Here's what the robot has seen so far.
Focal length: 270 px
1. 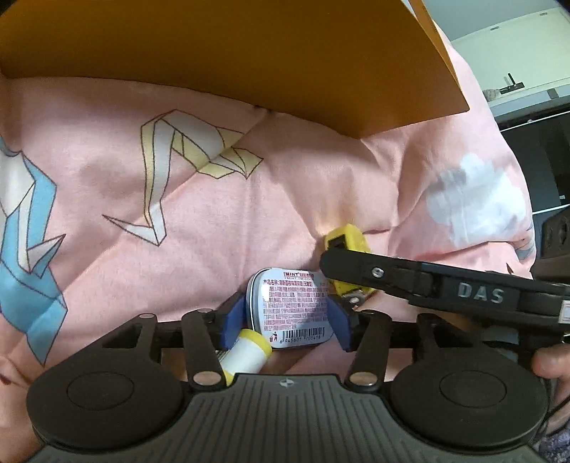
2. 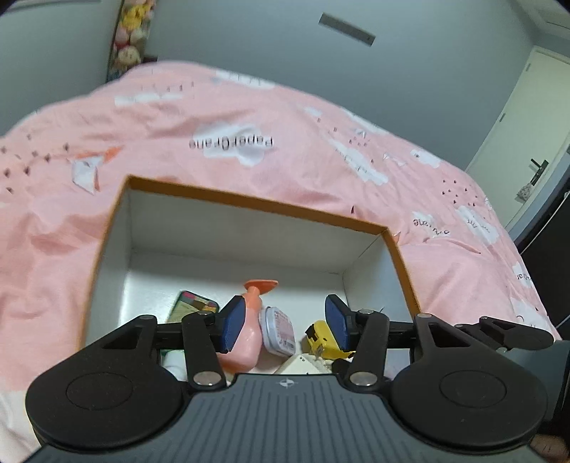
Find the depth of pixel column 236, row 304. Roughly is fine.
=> About 124 mm
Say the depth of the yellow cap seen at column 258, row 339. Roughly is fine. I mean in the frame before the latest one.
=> About 113 mm
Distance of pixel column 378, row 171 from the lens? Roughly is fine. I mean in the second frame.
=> About 735 mm
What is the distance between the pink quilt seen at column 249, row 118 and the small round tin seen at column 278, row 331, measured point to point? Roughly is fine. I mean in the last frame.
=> About 453 mm
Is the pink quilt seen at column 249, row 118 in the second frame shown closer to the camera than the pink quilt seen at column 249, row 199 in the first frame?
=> No
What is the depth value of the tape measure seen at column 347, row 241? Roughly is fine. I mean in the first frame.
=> About 156 mm
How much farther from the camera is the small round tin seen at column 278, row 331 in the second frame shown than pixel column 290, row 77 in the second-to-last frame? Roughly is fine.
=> 125 mm
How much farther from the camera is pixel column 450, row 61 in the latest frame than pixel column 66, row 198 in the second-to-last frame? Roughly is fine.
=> 1435 mm
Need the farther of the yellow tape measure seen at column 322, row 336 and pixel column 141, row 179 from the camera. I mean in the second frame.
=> The yellow tape measure seen at column 322, row 336
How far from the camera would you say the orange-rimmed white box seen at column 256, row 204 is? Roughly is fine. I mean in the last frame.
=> About 252 mm
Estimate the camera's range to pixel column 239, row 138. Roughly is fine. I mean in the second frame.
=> About 509 mm
